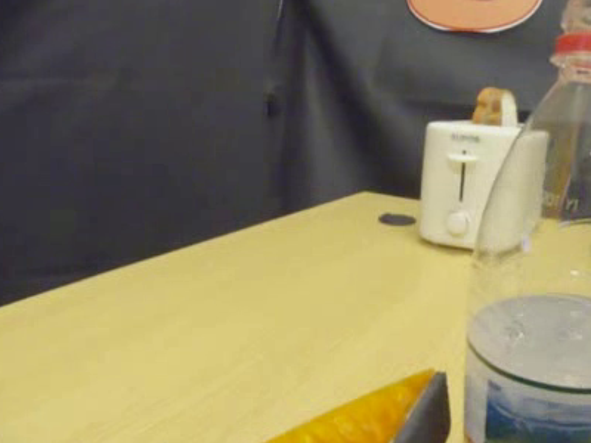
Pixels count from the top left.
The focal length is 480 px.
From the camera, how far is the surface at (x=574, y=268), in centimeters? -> It's roughly 9.1 centimeters from the lens.
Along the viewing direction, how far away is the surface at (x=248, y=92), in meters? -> It's about 0.927 meters away.
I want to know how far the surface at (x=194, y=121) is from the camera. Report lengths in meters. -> I'd say 0.882 meters.
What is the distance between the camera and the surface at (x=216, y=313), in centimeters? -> 38.0 centimeters or so.
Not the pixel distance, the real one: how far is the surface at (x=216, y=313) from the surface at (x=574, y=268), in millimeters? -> It's about 323 millimeters.
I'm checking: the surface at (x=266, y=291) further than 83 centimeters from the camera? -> No
